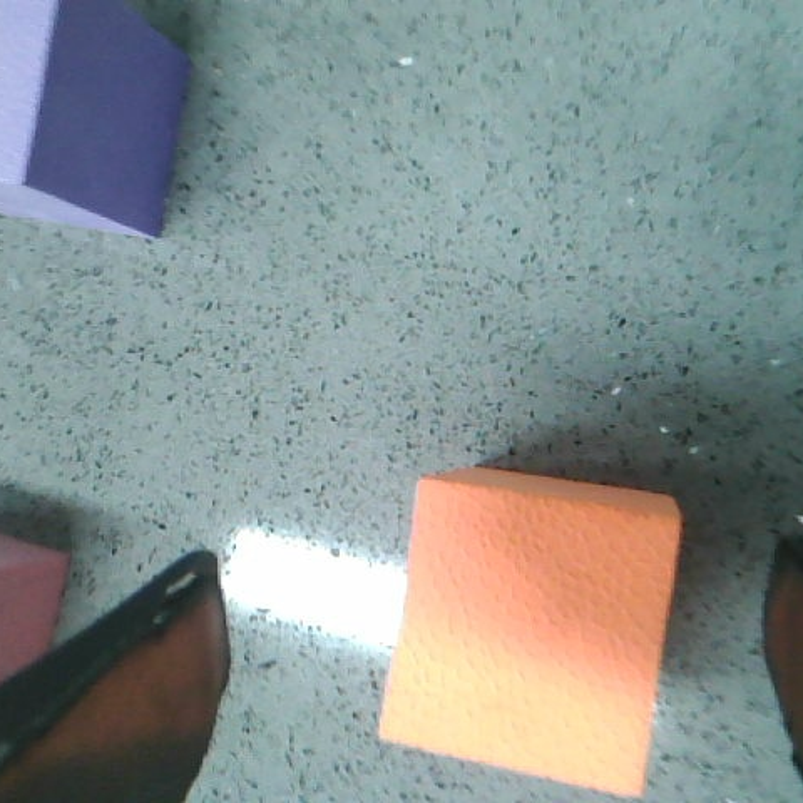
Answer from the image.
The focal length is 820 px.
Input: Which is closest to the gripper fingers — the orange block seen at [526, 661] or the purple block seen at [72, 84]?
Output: orange block
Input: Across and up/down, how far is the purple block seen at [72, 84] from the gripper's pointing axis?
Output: left 0.115 m; up 0.067 m
